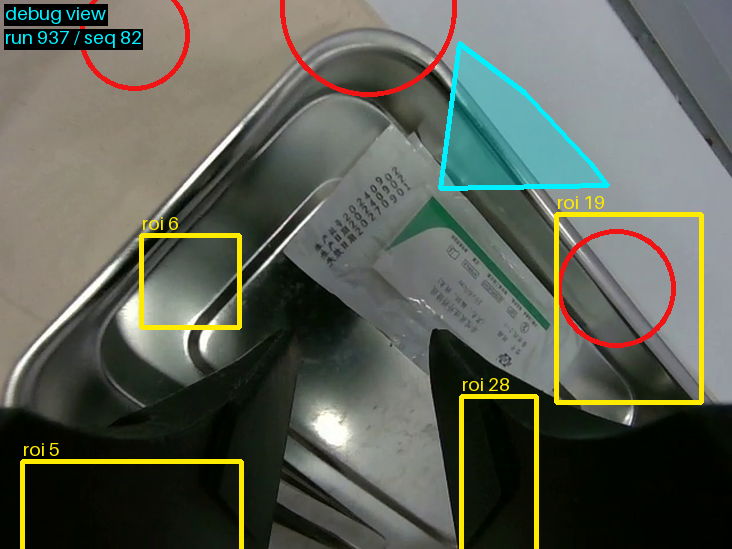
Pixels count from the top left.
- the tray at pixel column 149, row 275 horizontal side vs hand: Left.
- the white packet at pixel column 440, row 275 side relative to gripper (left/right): Right.
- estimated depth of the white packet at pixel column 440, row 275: 6.9 inches.
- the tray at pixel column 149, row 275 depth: 6.0 inches.
